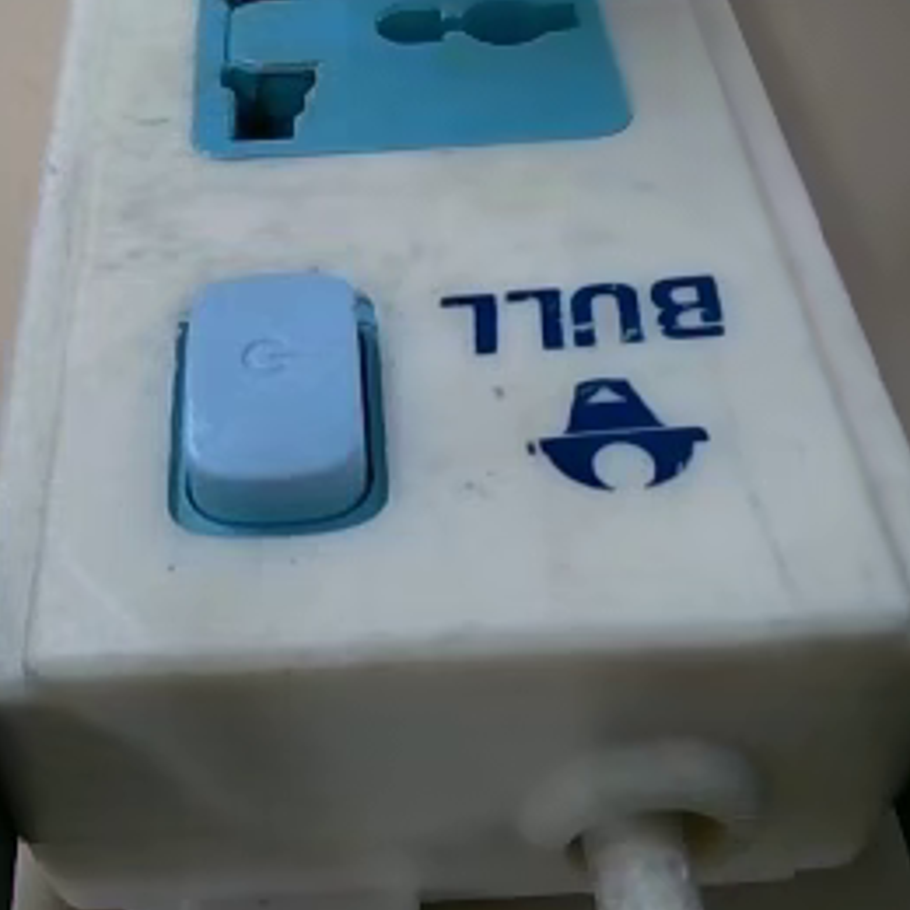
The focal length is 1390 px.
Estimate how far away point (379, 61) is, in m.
0.11
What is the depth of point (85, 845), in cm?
8.2
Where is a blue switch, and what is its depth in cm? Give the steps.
Location: (271, 411)
Opposite edges: (180, 409), (366, 396)
Size in the image = √((366 - 180)² + (409 - 396)²) = 186 px
Physical size ≈ 1.1 cm
Depth = focal length · physical size / size in the image = 1390 · 1.1 / 186 = 8.2 cm
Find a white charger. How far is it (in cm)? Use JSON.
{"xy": [460, 537], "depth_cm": 7.7}
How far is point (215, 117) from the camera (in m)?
0.10
